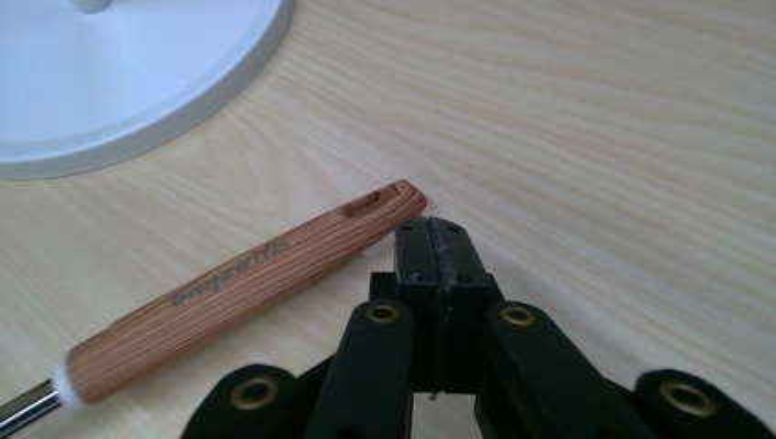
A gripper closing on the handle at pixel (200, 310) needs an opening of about 0.8 inches.
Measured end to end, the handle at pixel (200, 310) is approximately 4.9 inches.
